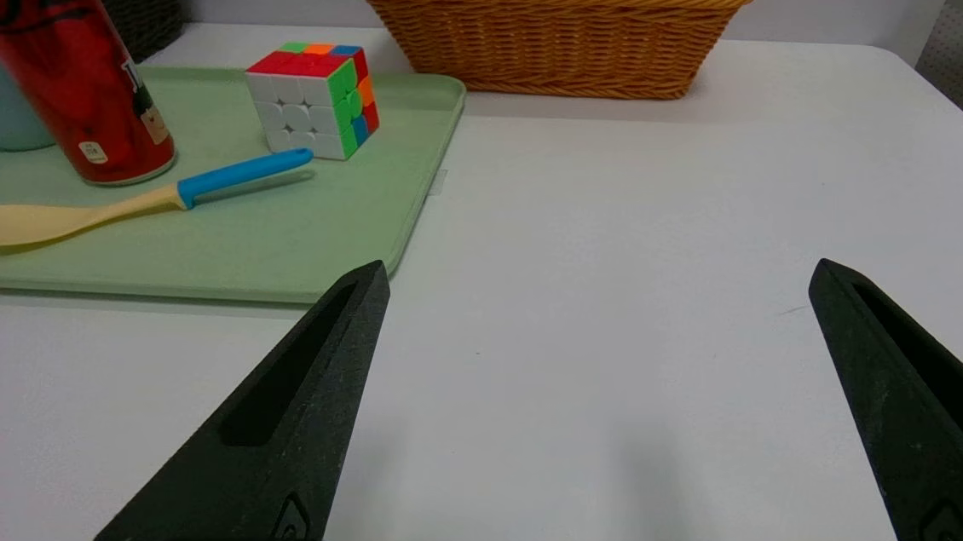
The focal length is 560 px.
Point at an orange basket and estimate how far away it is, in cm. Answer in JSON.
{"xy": [562, 43], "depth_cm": 41.3}
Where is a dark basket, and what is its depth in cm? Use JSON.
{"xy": [153, 28], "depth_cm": 51.2}
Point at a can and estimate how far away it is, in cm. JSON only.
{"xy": [66, 58], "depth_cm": 29.0}
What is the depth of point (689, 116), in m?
0.43
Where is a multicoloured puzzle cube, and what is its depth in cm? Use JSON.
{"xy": [308, 82], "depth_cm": 33.1}
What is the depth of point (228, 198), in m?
0.33
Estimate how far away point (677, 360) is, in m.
0.24
